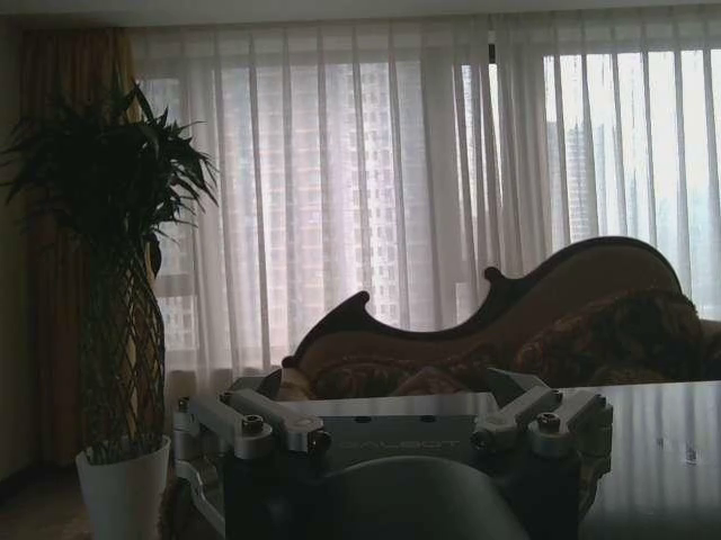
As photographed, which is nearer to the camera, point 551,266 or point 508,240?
point 551,266

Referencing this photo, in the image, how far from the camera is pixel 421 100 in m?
2.407

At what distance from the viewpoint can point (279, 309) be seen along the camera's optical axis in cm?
238.7

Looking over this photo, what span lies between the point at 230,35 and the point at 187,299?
1.457 metres

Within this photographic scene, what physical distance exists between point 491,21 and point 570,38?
0.452 metres

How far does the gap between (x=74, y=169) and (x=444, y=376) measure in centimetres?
148.1

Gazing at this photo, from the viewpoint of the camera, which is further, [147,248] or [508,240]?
[508,240]

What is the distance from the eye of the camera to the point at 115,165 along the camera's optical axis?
1.560 meters

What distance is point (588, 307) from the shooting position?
1638 millimetres

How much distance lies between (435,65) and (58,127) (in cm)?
181.7

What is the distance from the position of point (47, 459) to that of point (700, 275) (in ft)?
11.713

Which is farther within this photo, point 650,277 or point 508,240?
point 508,240

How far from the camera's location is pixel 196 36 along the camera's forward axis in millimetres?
2380

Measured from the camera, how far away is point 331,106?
7.860 feet

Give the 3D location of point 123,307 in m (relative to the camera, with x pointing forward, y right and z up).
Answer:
(1.671, -0.902, -0.121)

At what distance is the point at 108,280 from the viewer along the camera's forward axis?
5.373 ft

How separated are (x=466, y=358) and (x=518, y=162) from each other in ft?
4.347

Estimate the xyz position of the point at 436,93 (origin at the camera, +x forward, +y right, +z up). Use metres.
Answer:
(2.410, 0.409, 0.994)

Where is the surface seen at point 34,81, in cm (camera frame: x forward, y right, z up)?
(222.0, -165.0, 98.2)

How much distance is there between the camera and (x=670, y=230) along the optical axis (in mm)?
2440

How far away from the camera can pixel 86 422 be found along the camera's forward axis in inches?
64.37
